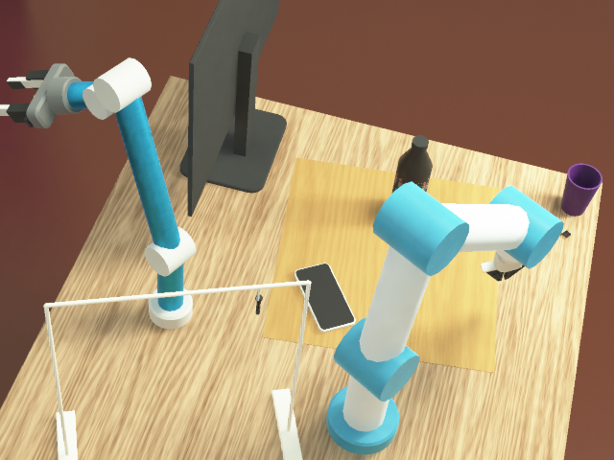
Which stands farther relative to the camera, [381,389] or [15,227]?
[15,227]

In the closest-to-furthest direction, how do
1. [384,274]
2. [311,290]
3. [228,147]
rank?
[384,274] → [311,290] → [228,147]

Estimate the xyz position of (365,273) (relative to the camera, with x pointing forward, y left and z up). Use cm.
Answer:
(219.0, -10.7, -8.1)

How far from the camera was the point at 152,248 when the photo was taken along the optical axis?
1932 millimetres

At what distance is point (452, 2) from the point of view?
417.6cm

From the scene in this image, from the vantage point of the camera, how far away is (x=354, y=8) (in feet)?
13.489

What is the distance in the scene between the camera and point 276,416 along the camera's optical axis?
6.461 ft

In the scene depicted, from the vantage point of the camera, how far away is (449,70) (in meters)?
3.947

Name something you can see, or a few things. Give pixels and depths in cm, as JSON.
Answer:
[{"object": "monitor", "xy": [226, 98], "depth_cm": 214.5}]

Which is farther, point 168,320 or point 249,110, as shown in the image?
point 249,110

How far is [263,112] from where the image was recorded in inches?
95.39

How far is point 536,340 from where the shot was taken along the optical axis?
6.975 ft

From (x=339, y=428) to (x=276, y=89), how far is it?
6.702ft

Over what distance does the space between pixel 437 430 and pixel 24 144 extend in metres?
2.004

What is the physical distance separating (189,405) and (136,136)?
477mm

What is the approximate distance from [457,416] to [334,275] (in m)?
0.349

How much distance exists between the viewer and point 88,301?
1590mm

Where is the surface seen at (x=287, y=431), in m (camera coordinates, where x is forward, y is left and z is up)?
(1.951, 0.032, -0.332)
